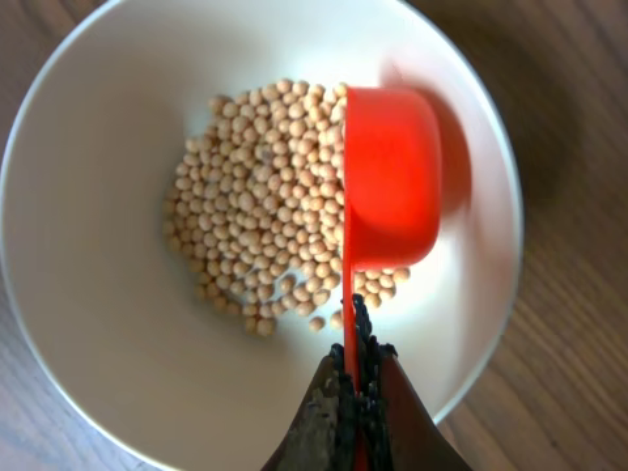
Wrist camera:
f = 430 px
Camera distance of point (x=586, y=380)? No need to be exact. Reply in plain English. Close to 0.22 m.
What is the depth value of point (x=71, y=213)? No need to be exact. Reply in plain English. Maybe 0.16 m.
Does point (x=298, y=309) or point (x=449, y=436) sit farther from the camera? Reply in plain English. It's point (x=449, y=436).
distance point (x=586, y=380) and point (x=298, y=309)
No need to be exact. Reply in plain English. About 0.16 m.
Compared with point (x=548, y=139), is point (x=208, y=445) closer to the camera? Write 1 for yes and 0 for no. 1
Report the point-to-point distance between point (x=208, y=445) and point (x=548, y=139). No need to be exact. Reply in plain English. I get 0.21 m.
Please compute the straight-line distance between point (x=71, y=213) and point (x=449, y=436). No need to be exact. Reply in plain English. Roughly 0.22 m in a straight line.
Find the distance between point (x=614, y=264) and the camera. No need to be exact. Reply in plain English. Looks like 0.21 m.
